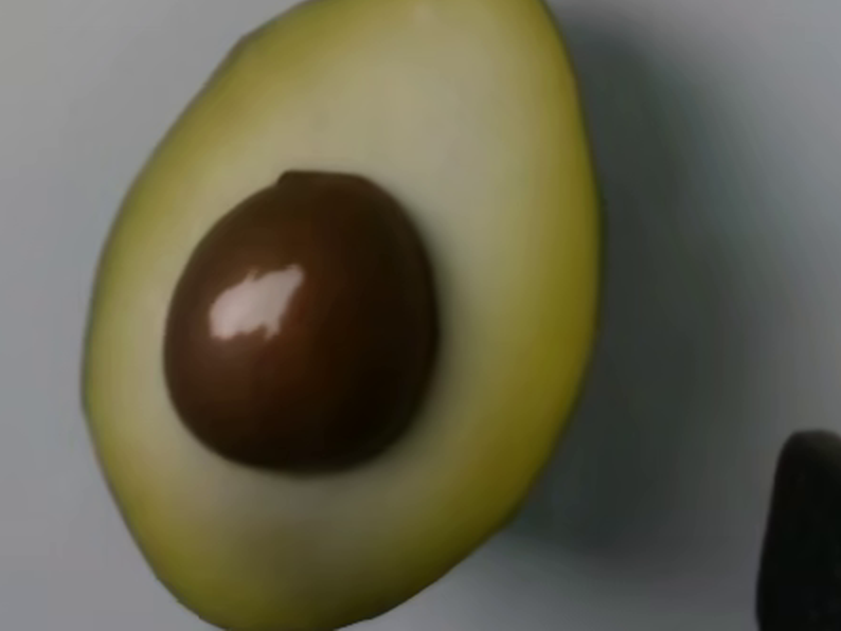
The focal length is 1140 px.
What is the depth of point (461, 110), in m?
0.139
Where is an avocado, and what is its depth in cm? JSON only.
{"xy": [345, 292], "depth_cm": 13.1}
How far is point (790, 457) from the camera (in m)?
0.113
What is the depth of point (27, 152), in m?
0.190
